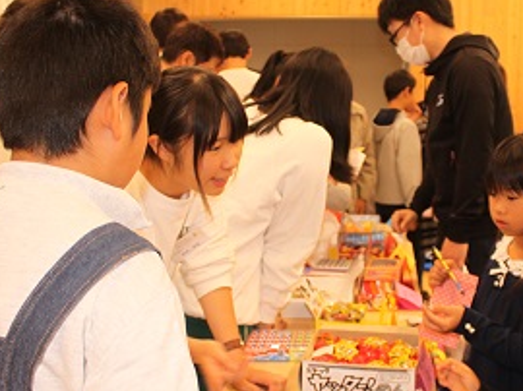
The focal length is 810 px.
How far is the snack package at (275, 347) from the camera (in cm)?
222.9
